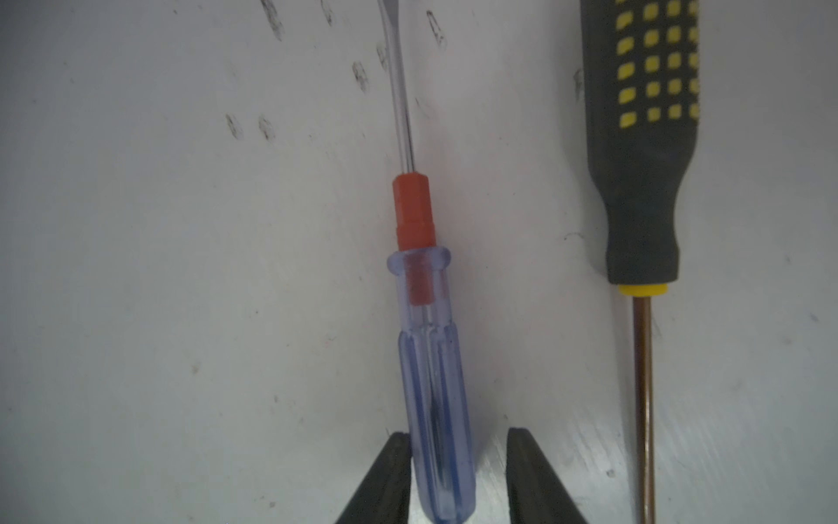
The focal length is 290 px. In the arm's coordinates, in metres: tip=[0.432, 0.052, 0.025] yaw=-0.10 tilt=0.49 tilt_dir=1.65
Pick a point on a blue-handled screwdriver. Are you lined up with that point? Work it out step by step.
Blue-handled screwdriver: at (431, 385)
Where the gripper would land: (454, 442)
Offset right in the picture ≈ -0.008 m
Offset up in the picture ≈ 0.019 m
Picture right, in the arm's axes = (cos(yaw), sin(yaw)) = (cos(-0.10), sin(-0.10)) = (0.995, -0.100)
Picture up, in the arm's axes = (-sin(yaw), cos(yaw)) = (0.100, 0.995)
Move = offset right * picture right + offset up * picture up = -0.008 * (0.995, -0.100) + 0.019 * (0.100, 0.995) = (-0.006, 0.020) m
New position = tip + move = (0.432, 0.052) + (-0.006, 0.020) = (0.426, 0.072) m
Distance to move = sqrt((-0.006)^2 + 0.020^2) = 0.021 m
Lined up (within 0.02 m)? 0.021 >= 0.02, so no
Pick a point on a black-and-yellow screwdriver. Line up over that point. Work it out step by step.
Black-and-yellow screwdriver: at (642, 182)
Where the gripper would land: (454, 442)
Offset right in the picture ≈ 0.052 m
Offset up in the picture ≈ 0.076 m
Picture right, in the arm's axes = (cos(yaw), sin(yaw)) = (cos(-0.10), sin(-0.10)) = (0.995, -0.100)
Picture up, in the arm's axes = (-sin(yaw), cos(yaw)) = (0.100, 0.995)
Move = offset right * picture right + offset up * picture up = 0.052 * (0.995, -0.100) + 0.076 * (0.100, 0.995) = (0.059, 0.070) m
New position = tip + move = (0.432, 0.052) + (0.059, 0.070) = (0.491, 0.122) m
Distance to move = sqrt(0.059^2 + 0.070^2) = 0.092 m
Lined up already (within 0.02 m)? 0.092 >= 0.02, so no
